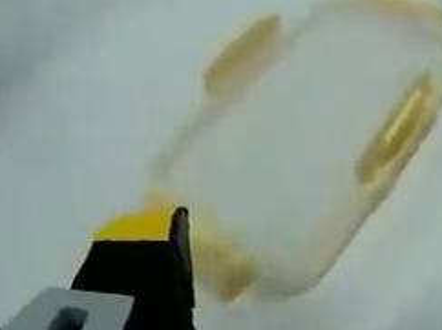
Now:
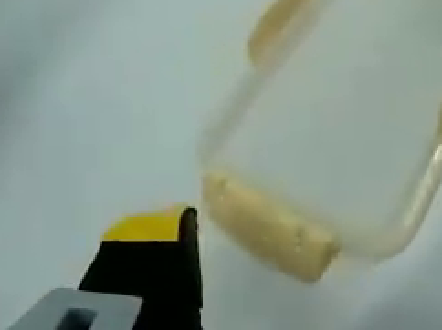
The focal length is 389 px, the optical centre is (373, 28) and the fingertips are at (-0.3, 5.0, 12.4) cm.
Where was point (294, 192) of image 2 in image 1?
[225, 221]
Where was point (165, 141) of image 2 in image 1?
[126, 155]
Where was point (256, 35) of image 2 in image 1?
[213, 70]
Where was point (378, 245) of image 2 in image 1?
[290, 281]
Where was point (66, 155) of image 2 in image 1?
[44, 152]
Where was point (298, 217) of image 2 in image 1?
[222, 244]
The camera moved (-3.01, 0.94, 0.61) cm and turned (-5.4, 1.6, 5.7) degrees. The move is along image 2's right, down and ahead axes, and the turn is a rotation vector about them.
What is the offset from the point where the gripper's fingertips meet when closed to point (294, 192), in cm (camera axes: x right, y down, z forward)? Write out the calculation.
In image 1: (225, 221)
Lens distortion: too large to triangulate
Depth ≈ 15.2 cm
Right of the camera ≈ -3.3 cm
Down from the camera ≈ 7.0 cm
From the fingertips = (right, down, depth) − fingertips = (-3.3, 7.0, 15.2) − (-0.3, 5.0, 12.4) = (-3.0, 2.0, 2.8) cm
Between the fingers? no
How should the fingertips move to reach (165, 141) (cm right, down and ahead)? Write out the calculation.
In image 1: (126, 155)
Lens distortion: too large to triangulate
Depth ≈ 17.7 cm
Right of the camera ≈ -10.9 cm
Down from the camera ≈ 5.9 cm
From the fingertips = (right, down, depth) − fingertips = (-10.9, 5.9, 17.7) − (-0.3, 5.0, 12.4) = (-10.6, 0.9, 5.3) cm
Between the fingers? no
